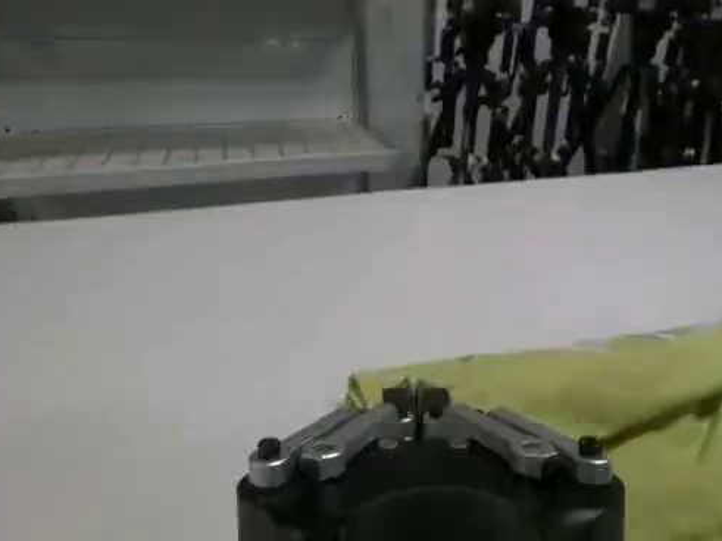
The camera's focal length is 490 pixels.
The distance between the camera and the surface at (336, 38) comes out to 1.263 meters.
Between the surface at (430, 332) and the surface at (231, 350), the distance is 0.134 meters.
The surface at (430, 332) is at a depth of 0.338 meters.
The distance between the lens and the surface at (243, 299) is 0.382 meters.
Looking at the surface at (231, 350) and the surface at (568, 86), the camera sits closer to the surface at (231, 350).
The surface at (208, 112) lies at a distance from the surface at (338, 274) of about 1.012 meters.
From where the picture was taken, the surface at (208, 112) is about 1.267 meters away.
